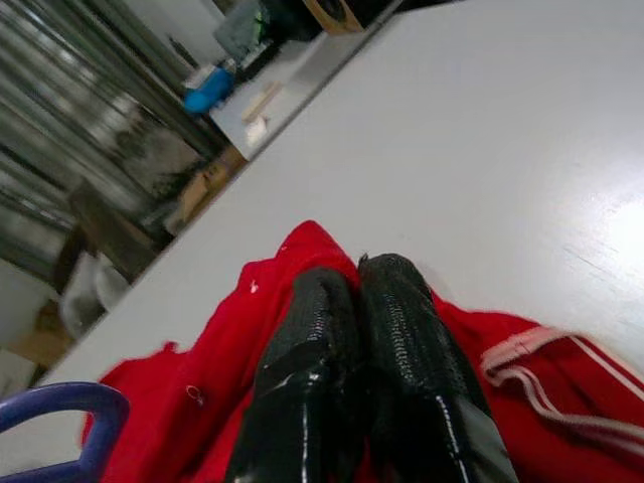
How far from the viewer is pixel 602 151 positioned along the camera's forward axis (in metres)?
0.272

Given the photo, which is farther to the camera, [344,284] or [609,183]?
[609,183]

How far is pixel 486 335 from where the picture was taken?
0.208m

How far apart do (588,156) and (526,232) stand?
72 mm

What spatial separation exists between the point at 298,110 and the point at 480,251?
598 mm

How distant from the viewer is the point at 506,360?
0.184 meters

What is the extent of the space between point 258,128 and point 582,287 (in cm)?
77.5

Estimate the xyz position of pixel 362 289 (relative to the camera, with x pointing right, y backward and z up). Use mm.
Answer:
(9, -84, -11)

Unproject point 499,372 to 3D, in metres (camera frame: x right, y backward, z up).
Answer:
(0.083, -0.183, -0.062)

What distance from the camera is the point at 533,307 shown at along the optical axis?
0.235 metres

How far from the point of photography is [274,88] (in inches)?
40.22

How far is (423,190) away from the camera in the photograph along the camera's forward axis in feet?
1.234

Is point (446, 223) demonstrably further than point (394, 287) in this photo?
Yes

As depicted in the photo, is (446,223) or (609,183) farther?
(446,223)

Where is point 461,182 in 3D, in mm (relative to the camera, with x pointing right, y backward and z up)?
(123, -347, 47)

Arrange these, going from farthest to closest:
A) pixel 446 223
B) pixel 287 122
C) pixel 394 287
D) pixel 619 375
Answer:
pixel 287 122 → pixel 446 223 → pixel 619 375 → pixel 394 287

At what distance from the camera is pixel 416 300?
7.2cm

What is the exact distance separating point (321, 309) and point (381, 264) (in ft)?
0.083

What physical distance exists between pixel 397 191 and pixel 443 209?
0.070m

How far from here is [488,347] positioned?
0.651ft

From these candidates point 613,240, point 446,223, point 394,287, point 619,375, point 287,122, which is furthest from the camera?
point 287,122

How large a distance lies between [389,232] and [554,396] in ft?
0.707

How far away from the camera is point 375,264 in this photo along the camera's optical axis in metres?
0.091
